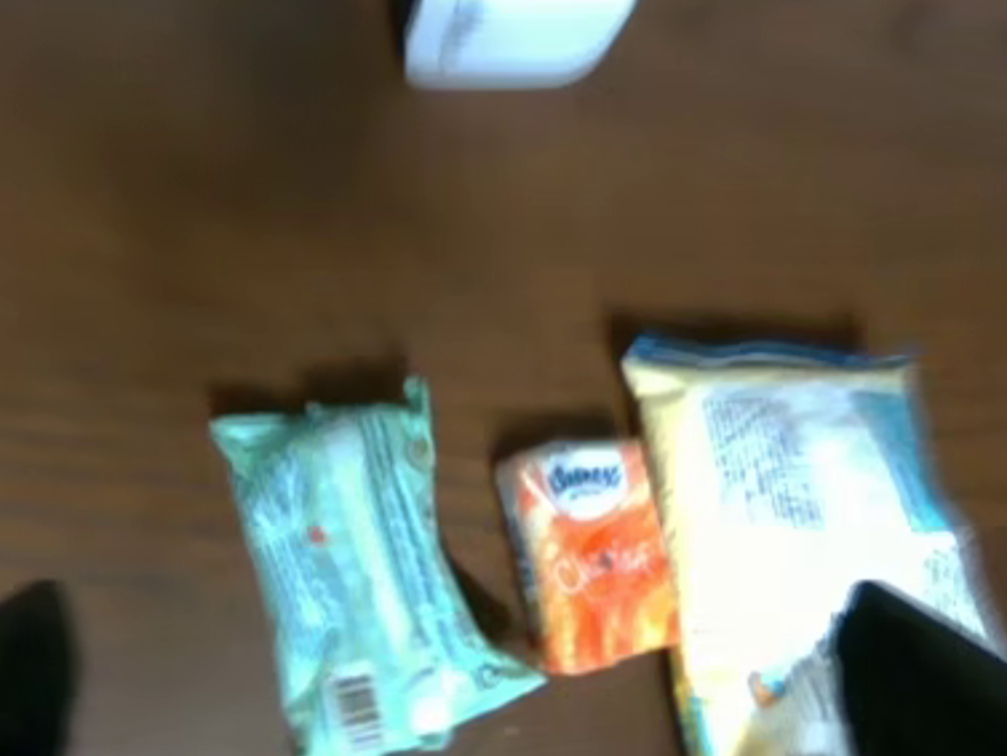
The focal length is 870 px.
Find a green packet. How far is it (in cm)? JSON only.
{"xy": [396, 671], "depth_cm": 27.1}
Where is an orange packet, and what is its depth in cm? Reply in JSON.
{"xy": [575, 484], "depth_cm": 31.1}
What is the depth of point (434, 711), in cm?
27.1
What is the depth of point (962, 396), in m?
0.42
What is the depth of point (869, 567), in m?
0.31
